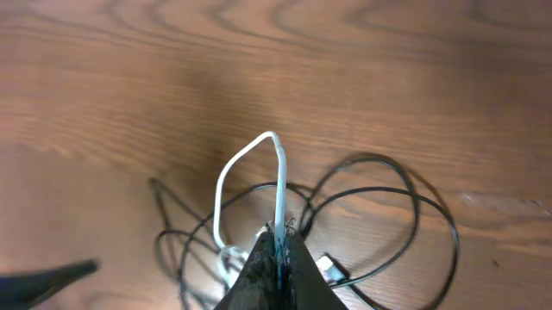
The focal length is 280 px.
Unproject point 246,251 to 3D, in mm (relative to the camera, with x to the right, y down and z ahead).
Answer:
(-36, 128, 368)

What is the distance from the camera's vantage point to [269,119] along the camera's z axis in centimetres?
37.4

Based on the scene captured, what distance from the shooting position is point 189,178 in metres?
0.398

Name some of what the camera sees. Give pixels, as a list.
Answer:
- white cable (280, 186)

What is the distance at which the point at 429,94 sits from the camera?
325 millimetres

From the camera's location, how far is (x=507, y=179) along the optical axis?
0.298 metres

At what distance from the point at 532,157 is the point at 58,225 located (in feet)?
2.156

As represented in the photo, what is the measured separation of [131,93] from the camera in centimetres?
43.7

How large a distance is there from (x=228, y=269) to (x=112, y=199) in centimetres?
21.5

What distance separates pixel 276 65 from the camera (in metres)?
0.378

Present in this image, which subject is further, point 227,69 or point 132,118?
point 132,118

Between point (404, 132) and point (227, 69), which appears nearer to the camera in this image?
point (404, 132)

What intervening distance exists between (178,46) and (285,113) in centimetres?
19.8

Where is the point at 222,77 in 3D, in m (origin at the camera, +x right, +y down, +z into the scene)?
(-0.073, -0.109, 0.398)

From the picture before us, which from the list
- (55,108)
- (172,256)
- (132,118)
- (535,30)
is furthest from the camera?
(55,108)

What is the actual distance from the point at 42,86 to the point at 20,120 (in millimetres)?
76

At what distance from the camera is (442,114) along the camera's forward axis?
1.049ft

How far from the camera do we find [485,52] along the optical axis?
313 mm
